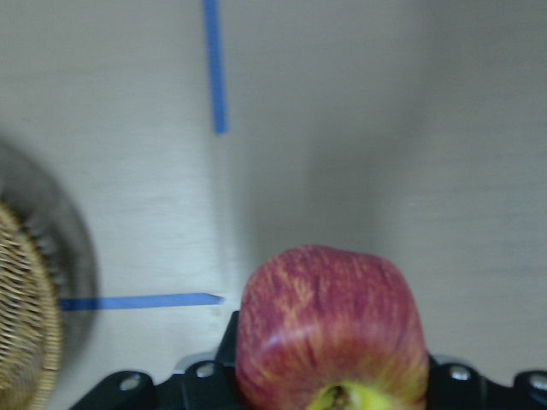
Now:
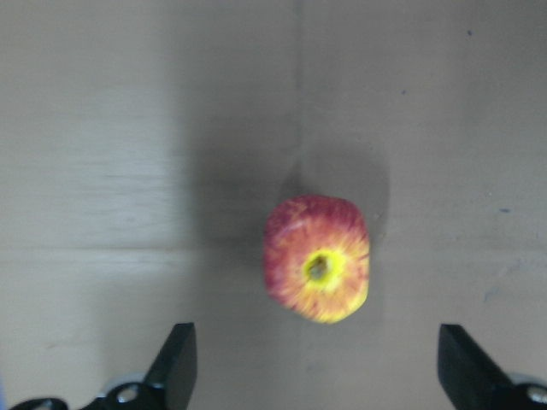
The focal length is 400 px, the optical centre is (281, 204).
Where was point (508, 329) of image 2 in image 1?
out of view
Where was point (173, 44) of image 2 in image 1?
[519, 78]
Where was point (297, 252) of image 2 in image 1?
moved
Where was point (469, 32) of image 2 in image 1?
out of view
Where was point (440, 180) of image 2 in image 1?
out of view
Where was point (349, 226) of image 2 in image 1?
moved
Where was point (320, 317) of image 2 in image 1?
out of view
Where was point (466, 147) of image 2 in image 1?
out of view
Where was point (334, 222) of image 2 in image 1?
moved
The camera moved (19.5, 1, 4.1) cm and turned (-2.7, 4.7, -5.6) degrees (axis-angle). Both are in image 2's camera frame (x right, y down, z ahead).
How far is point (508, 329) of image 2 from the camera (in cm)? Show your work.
In image 1: out of view, so can't triangulate
Estimated depth ≈ 27.9 cm
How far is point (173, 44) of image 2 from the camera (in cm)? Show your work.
In image 1: (519, 78)
Lens distortion: small
Without the rotation = (519, 78) rotated by (2.7, -4.7, 5.6) degrees = (491, 85)
Disparity in x = 491 - 173 = 318 px
Pixels from centre = 491 - 281 = 210 px
Depth = (focal length · move right - pixels from centre · move ahead) / disparity = (400 · 19.5 - 210 · 4.1) / 318 = (7800 - 861) / 318 = 6939 / 318 = 21.8 cm
